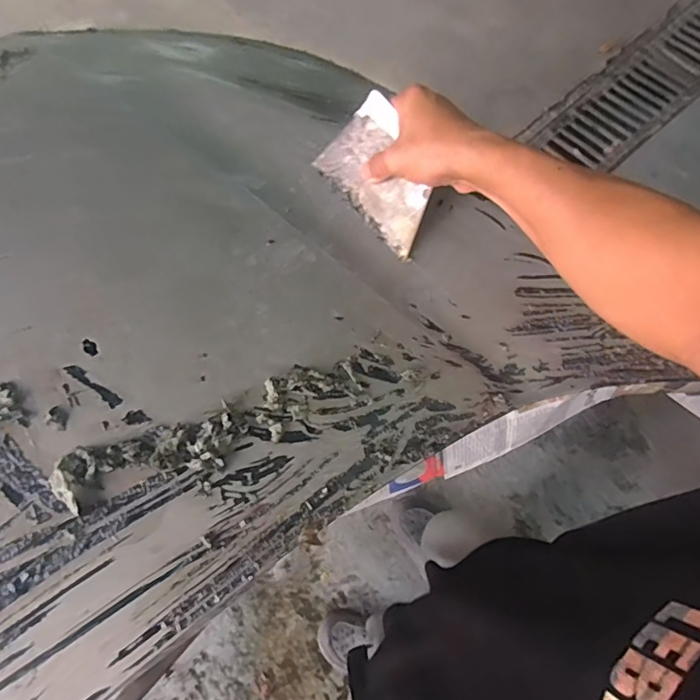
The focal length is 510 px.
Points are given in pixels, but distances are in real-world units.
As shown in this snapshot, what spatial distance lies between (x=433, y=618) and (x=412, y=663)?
39mm

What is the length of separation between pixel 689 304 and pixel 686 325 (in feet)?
0.047

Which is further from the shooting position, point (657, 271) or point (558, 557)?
point (558, 557)

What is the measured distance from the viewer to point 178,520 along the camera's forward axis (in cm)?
40.9

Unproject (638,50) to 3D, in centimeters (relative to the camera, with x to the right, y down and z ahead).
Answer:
(115.7, -119.9, 203.4)

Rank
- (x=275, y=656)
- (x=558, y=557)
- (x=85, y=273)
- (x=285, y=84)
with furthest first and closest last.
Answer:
(x=275, y=656), (x=285, y=84), (x=85, y=273), (x=558, y=557)

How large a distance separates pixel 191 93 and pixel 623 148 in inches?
68.40

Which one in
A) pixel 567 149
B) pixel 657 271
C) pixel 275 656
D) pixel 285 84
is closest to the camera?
pixel 657 271

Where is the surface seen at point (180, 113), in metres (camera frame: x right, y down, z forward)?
(-0.187, -0.260, 0.560)

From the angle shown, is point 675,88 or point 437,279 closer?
point 437,279

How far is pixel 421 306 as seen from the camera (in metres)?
0.491

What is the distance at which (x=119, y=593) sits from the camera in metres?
0.393

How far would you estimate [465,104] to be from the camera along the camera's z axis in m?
1.905

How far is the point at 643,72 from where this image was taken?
79.31 inches

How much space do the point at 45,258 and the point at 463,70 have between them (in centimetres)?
186.1

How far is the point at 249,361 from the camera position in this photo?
456mm

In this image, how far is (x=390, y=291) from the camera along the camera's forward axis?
493 millimetres

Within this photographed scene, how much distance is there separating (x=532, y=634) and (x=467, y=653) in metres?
0.064

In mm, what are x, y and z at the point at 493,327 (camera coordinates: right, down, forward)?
(137, -21, 485)

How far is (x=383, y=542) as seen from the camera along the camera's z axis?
130.6cm

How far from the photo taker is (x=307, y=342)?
46.9 cm

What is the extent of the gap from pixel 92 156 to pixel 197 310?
217 mm

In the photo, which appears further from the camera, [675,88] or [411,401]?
[675,88]
